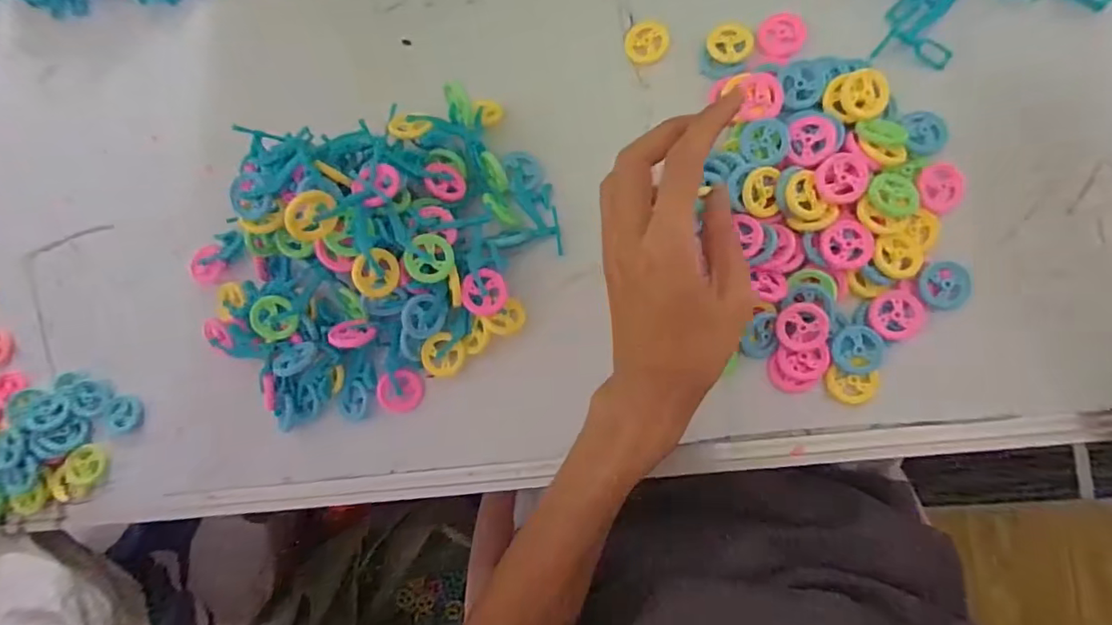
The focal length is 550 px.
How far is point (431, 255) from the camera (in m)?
0.337
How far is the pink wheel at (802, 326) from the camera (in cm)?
33.3
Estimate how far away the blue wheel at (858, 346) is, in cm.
33.3
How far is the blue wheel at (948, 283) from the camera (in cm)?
32.7
